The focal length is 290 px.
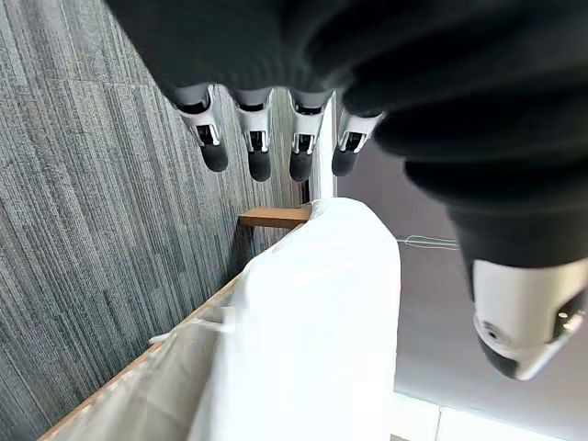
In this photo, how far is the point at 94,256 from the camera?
1.825 feet

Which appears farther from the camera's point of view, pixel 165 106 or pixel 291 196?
pixel 291 196

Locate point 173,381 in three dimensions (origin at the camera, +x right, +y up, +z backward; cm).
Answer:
(-13.0, -14.7, -29.5)

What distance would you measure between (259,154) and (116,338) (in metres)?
0.631

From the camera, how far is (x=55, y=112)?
48.1 centimetres

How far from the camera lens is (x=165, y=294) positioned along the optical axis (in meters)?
0.720

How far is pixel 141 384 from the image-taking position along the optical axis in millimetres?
291

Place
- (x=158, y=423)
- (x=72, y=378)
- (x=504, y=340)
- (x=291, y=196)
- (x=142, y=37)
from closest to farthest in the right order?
(x=142, y=37)
(x=504, y=340)
(x=158, y=423)
(x=72, y=378)
(x=291, y=196)

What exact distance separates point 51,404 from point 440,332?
156.4cm

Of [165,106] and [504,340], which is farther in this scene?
[165,106]

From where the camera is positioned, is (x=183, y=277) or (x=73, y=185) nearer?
(x=73, y=185)

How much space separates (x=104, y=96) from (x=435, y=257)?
1.356 m

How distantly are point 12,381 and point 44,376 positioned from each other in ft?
0.154

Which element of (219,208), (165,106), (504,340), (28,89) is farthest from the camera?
(219,208)

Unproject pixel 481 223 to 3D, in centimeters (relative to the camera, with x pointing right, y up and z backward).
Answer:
(4.7, 0.4, -7.4)

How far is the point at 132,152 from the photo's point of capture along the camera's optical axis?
61.3 centimetres

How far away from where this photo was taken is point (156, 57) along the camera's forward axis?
0.228 ft

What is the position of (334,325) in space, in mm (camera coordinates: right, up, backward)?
(48, -123, -400)

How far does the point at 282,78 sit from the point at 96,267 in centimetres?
63.7

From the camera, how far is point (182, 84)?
0.259 ft

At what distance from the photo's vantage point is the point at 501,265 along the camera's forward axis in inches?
3.10

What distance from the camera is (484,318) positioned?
96mm

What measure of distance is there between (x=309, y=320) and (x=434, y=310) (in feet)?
4.308
